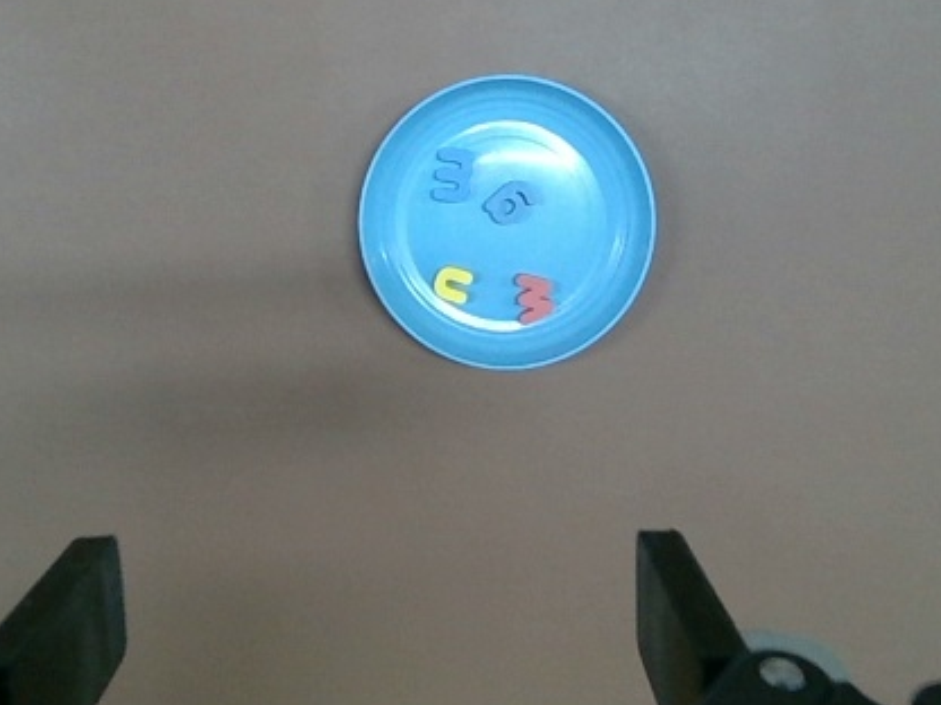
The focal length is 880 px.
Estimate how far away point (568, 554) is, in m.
0.626
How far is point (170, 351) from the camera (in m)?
0.624
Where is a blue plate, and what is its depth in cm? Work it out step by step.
Position in the image: (507, 202)
Edge pixels: (360, 222), (654, 222)
Size in pixels = 654 − 360 = 294 px
Physical size ≈ 19.6 cm
Distance from the camera = focal length × physical size / size in pixels = 880 × 19.6 / 294 = 58.7 cm
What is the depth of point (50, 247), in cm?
62.0
